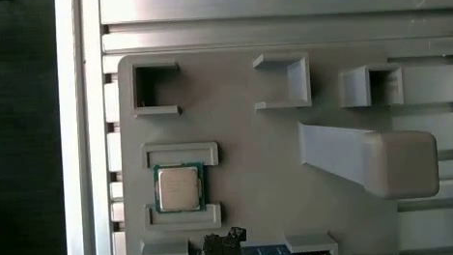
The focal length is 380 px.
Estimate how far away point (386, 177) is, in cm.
16.6
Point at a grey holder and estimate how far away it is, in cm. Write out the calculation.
Pixel: (393, 163)
Opposite edges: (366, 189), (370, 130)
Size in pixels = sqrt((370 - 366)**2 + (189 - 130)**2) = 59 px
Actual size ~ 2.7 cm
Depth = focal length * actual size / size in pixels = 380 * 2.7 / 59 = 17.4 cm
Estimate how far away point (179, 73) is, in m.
0.306
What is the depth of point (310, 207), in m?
0.305
